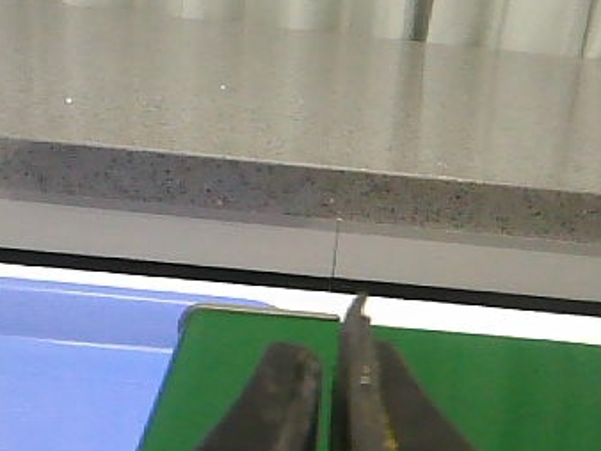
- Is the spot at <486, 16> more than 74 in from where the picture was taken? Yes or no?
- No
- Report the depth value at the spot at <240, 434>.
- 3.4 in
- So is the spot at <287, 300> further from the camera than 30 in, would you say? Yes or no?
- No
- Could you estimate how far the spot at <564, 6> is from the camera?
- 39.8 in
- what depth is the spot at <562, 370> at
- 16.3 in
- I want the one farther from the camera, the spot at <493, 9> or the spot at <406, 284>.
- The spot at <493, 9>
